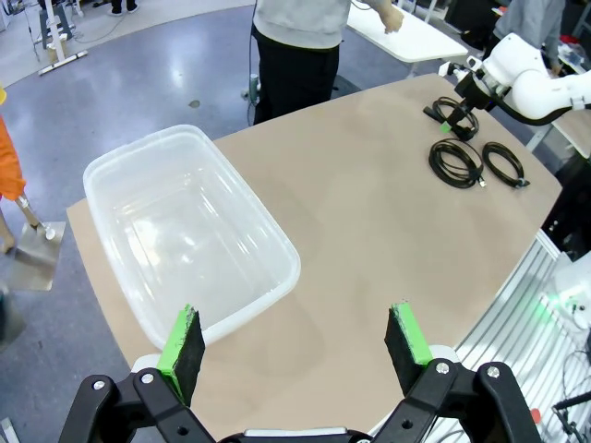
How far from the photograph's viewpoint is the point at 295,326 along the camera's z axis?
48.5cm

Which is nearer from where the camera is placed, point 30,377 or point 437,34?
point 30,377

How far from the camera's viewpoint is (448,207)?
0.67 m

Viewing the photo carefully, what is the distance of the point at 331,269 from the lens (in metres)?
0.55

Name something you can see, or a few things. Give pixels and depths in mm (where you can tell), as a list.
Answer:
- clear plastic bin (269, 232)
- coils (457, 161): 765 mm

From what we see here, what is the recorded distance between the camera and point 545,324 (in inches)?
27.93

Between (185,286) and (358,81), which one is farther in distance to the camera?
(358,81)

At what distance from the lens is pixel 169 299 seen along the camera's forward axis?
0.47m

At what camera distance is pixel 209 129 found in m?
1.96

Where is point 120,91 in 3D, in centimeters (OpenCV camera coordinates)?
(-126.0, -99.0, 206.8)

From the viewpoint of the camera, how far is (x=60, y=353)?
1.12 meters

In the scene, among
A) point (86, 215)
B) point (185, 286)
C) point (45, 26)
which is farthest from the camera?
point (45, 26)

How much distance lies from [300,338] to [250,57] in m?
2.51

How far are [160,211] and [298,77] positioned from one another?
2.044ft

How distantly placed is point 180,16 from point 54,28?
1393 millimetres

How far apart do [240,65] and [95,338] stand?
215.8cm

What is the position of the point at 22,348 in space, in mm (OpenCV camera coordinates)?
(-1221, 541, 1077)

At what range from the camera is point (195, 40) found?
8.440 feet
